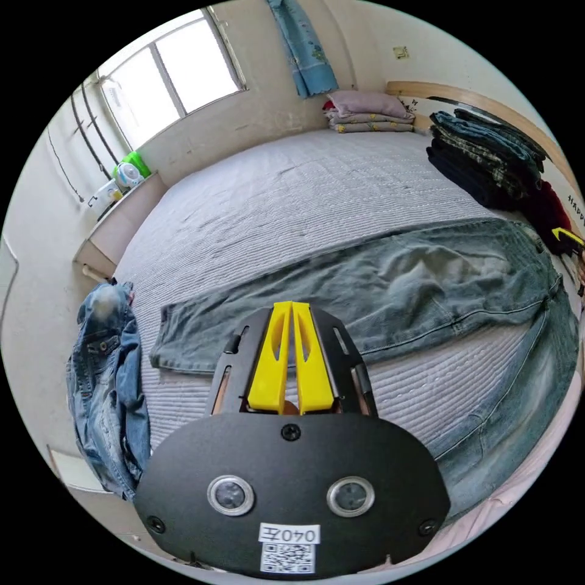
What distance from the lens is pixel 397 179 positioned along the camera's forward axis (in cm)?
45.3

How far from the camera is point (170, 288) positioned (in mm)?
407

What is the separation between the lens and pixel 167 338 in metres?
0.309

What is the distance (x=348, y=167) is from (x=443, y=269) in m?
0.574

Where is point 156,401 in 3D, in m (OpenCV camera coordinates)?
(-0.283, 0.211, 0.239)

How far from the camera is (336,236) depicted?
0.353 metres

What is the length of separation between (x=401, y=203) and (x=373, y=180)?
0.169 metres

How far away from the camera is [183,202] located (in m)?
0.835

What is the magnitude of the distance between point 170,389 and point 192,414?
0.252ft

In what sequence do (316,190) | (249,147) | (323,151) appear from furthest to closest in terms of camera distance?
(249,147)
(323,151)
(316,190)

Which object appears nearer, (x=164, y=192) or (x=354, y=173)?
(x=354, y=173)

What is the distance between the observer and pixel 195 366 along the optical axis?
26.5 centimetres

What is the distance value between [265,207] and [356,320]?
448 millimetres

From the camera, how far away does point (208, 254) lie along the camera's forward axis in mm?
436

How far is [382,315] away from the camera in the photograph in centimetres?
23.0

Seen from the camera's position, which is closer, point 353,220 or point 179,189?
point 353,220

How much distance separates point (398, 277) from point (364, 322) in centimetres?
9.2

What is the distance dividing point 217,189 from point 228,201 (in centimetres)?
27.5

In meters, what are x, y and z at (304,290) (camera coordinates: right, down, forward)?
(0.014, -0.011, 0.277)

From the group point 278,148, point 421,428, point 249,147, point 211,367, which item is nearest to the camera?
point 421,428

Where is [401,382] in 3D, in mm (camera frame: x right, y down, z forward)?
(139, 111, 184)

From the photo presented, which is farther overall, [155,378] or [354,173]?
[354,173]

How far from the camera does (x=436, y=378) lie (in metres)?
0.170
